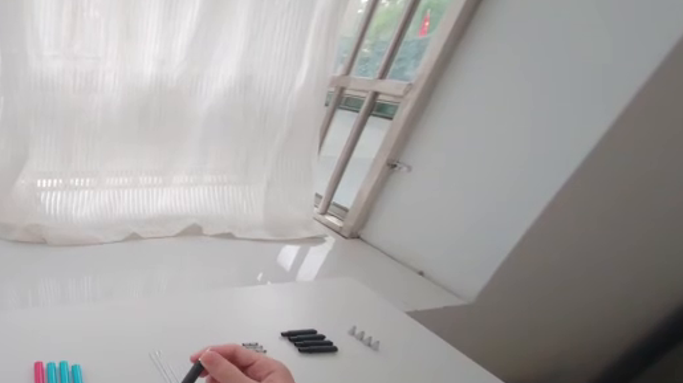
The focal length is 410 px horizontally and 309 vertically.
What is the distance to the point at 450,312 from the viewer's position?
3.002ft

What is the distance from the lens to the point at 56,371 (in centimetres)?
35.5

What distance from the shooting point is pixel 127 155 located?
0.896m

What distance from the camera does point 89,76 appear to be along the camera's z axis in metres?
0.753

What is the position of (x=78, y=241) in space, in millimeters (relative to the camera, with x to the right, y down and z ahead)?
(-496, 139, 730)

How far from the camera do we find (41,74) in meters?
0.696

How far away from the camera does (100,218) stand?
801 mm

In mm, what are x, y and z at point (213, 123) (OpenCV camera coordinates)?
(-270, -215, 968)

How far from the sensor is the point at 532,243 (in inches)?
34.97

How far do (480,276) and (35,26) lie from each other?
1018 mm

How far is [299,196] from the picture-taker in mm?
1092

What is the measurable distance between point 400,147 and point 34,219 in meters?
0.764

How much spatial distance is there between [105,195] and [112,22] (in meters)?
0.484

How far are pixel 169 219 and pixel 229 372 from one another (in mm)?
630

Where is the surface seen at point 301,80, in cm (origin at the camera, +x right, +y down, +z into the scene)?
(-8.5, -34.4, 105.9)

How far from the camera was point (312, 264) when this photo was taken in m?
1.219
